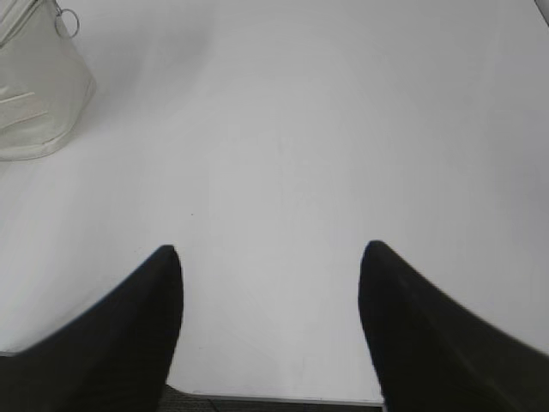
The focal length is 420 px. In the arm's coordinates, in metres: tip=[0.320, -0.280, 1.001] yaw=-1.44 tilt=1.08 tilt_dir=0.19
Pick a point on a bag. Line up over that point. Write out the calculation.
Bag: at (46, 81)
Going straight down, the gripper lands at: (304, 410)
Error right in the image ≈ -0.218 m
Error up in the image ≈ 0.269 m
Image right, in the arm's axes = (cos(yaw), sin(yaw)) = (cos(-1.44), sin(-1.44)) = (0.130, -0.991)
Image up, in the arm's axes = (-sin(yaw), cos(yaw)) = (0.991, 0.130)
Move = error right × image right + error up × image up = -0.218 × (0.130, -0.991) + 0.269 × (0.991, 0.130) = (0.238, 0.251) m
Target = tip + move = (0.320, -0.280) + (0.238, 0.251) = (0.558, -0.029) m
Length of the move = √(0.238² + 0.251²) = 0.346 m
Lined up before the move (within 0.02 m)? 0.346 ≥ 0.02, so no
